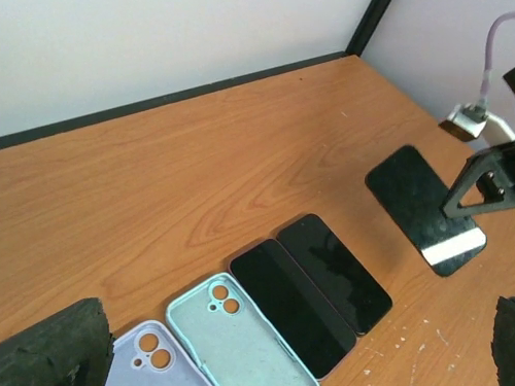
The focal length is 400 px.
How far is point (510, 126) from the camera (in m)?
0.772
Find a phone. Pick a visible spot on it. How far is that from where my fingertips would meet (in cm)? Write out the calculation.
Where the fingertips would meet: at (300, 323), depth ~ 9.5 cm
Phone: at (357, 297), depth ~ 44.8 cm
Forward = object depth - fingertip depth = 44.8 - 9.5 = 35.3 cm
Right of the fingertips ~ 6.9 cm
Down from the fingertips ~ 10.1 cm
Straight-line distance = sqrt(forward**2 + right**2 + down**2) = sqrt(35.3**2 + 6.9**2 + 10.1**2) = 37.4 cm
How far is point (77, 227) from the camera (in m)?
0.391
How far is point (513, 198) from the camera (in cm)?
42.6
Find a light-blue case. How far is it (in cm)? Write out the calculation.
Location: (264, 383)
Edges: (211, 382), (275, 331)
Span in pixels = sqrt((275 - 211)**2 + (382 - 331)**2) = 82 px
Real span ~ 7.5 cm
Distance = focal length * real span / span in pixels = 400 * 7.5 / 82 = 36.6 cm
